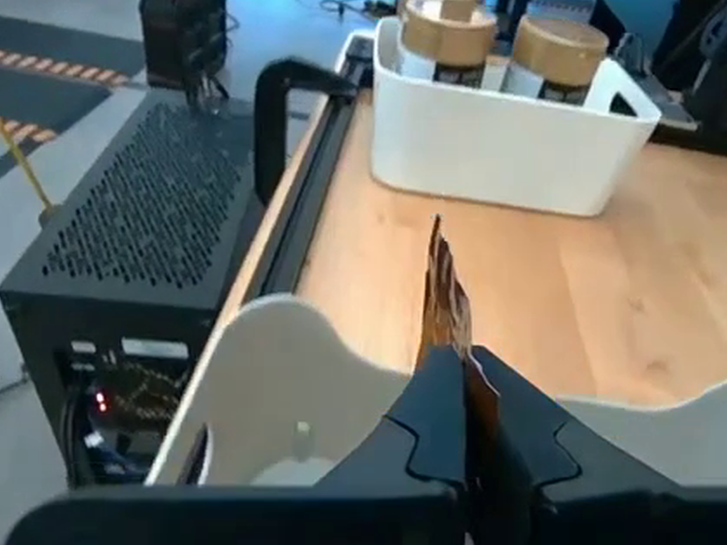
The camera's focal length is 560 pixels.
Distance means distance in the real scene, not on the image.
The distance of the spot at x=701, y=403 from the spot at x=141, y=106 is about 103.5 cm.
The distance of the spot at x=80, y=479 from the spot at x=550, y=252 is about 67.7 cm.
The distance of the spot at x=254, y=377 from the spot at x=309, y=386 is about 2.1 cm.
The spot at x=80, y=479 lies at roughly 74.3 cm from the camera.
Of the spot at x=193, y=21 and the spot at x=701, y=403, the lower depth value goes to the spot at x=701, y=403.
